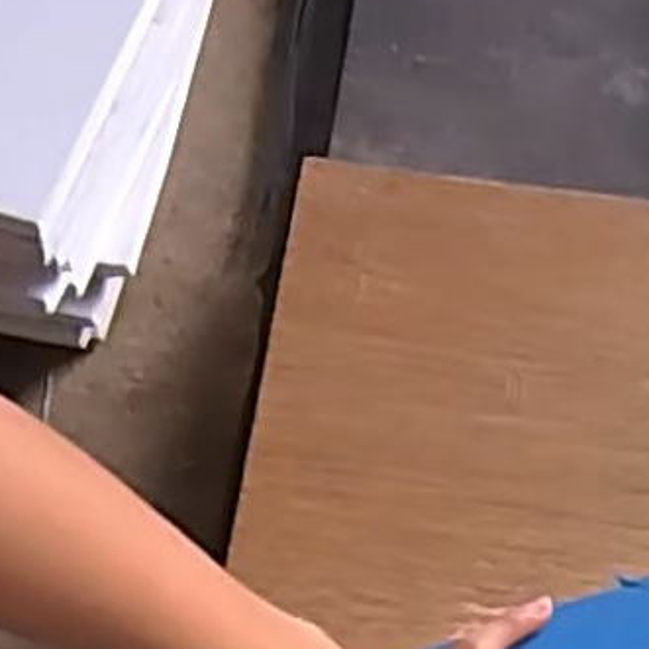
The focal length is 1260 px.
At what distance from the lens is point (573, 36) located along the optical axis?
68.5 cm

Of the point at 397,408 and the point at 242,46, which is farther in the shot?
the point at 242,46

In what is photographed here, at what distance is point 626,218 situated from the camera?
625mm

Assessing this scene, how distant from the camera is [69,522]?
336 millimetres

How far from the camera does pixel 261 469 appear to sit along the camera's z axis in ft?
1.87

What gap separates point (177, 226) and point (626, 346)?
0.25 metres

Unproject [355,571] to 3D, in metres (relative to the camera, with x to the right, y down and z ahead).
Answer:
(0.014, 0.103, 0.551)

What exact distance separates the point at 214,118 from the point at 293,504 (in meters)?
0.25

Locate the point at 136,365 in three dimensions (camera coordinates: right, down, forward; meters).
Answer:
(-0.096, 0.020, 0.654)

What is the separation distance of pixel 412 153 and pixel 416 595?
22.8 cm

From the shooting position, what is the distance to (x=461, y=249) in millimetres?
614

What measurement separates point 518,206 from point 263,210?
138 mm

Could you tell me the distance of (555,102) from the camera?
0.67m

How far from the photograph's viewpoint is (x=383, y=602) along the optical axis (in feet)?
1.79

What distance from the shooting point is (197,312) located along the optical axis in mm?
660

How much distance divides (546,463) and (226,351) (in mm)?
169

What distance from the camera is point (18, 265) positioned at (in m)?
0.56

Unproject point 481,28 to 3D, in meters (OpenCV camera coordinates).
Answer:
(0.087, -0.164, 0.685)

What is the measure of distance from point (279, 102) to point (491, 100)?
0.12m
